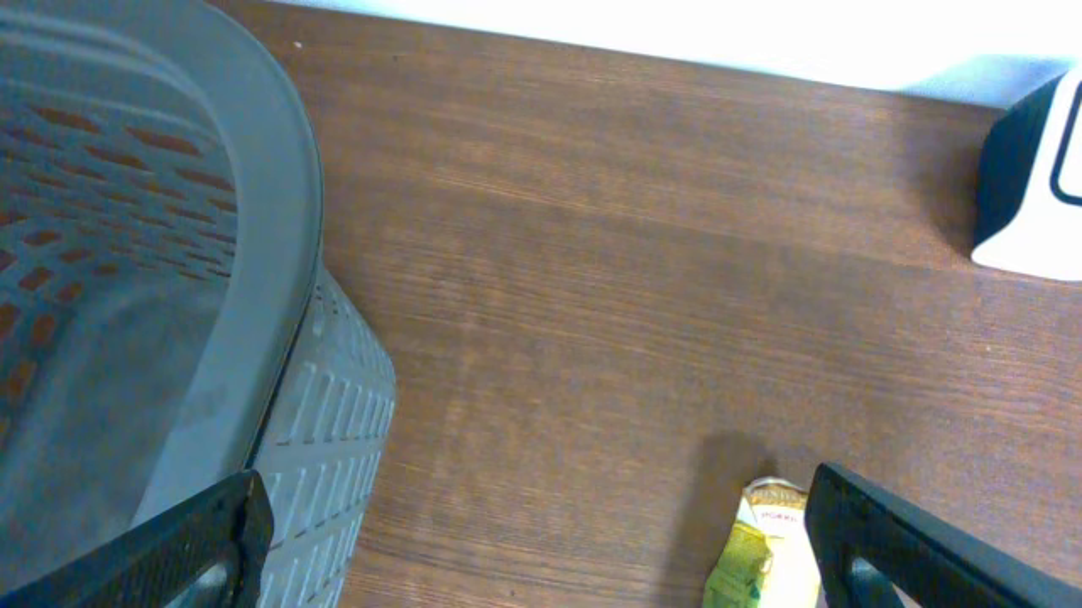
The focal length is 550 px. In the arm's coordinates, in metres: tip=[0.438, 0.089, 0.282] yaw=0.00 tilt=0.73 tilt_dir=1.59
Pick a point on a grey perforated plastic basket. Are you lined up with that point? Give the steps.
Grey perforated plastic basket: at (171, 293)
Where the gripper would land if it went straight down: (547, 470)
Offset right in the image: about -0.268 m
Offset up in the image: about 0.117 m
Image right, in the arm's axes = (cos(yaw), sin(yaw)) = (cos(0.00), sin(0.00)) = (1.000, 0.000)
Image up, in the arm's axes = (-sin(yaw), cos(yaw)) = (0.000, 1.000)
Move = offset right * image right + offset up * image up = -0.268 * (1.000, 0.000) + 0.117 * (0.000, 1.000) = (-0.268, 0.117) m
New position = tip + move = (0.438, 0.089) + (-0.268, 0.117) = (0.170, 0.206) m
Length of the move = sqrt((-0.268)^2 + 0.117^2) = 0.292 m
Lined up (within 0.02 m)? 0.292 >= 0.02, so no
